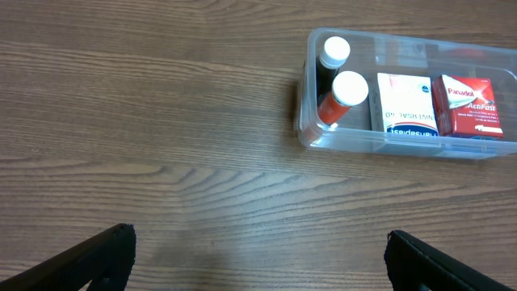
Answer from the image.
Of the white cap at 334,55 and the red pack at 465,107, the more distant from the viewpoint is the red pack.
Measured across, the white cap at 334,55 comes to 2.6 centimetres.
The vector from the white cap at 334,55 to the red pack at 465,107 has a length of 20.4 centimetres.
